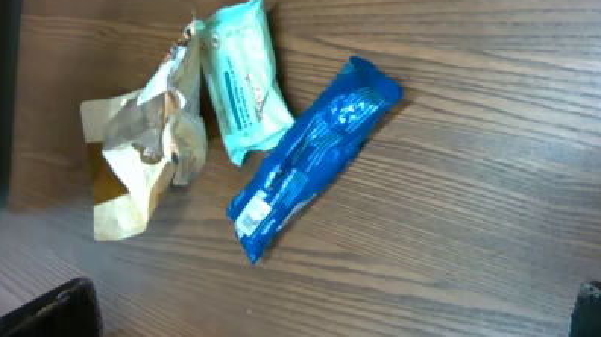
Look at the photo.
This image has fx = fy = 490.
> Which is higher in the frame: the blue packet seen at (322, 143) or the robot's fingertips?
the blue packet seen at (322, 143)
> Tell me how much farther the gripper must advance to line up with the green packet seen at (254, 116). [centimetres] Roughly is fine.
30 centimetres
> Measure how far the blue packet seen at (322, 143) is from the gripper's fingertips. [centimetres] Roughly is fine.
26 centimetres
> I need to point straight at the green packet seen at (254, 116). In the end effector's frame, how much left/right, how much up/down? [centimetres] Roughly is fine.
7 centimetres to the left and 9 centimetres down
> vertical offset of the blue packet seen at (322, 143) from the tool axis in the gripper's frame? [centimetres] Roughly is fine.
9 centimetres down
